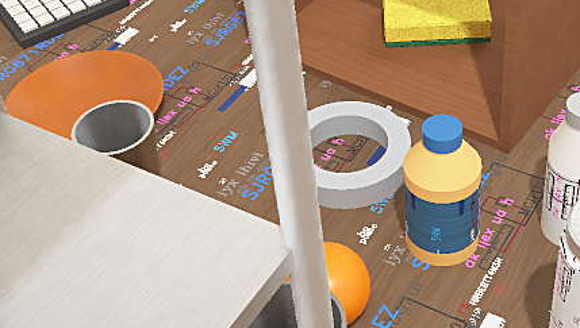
> What's the camera's distance to the point at x=549, y=200 (cm)? Format: JSON
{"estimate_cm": 72.9}
> From where the camera is, is the plate at x=83, y=88 the more distant one compared to the point at x=143, y=131? Format: JSON
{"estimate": true}
> Between the point at x=419, y=80 and the point at x=210, y=294, which is at greater depth? Format: JSON
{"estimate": "point at x=419, y=80"}
> distance from camera to the point at x=102, y=149 (cm)? Format: JSON
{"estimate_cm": 81.3}
